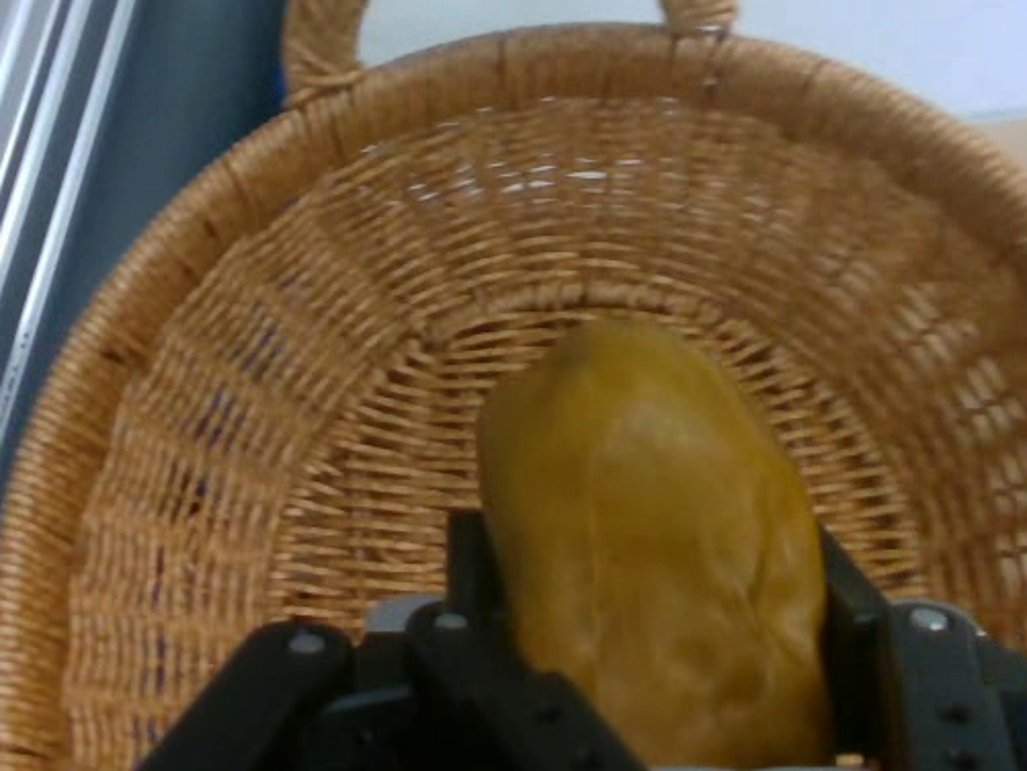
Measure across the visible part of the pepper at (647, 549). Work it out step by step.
Physical span ≈ 4.0 cm
Opposite edges: (499, 568), (819, 528)
Span in pixels = sqrt((819 - 499)^2 + (568 - 528)^2) = 322 px
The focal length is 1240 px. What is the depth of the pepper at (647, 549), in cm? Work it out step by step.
Distance = focal length * physical span / span in pixels = 1240 * 4.0 / 322 = 15.4 cm
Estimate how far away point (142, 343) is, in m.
0.321
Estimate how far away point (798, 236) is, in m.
0.326
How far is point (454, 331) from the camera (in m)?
0.361
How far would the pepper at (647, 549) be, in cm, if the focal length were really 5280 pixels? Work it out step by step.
Distance = focal length * physical span / span in pixels = 5280 * 4.0 / 322 = 65.6 cm
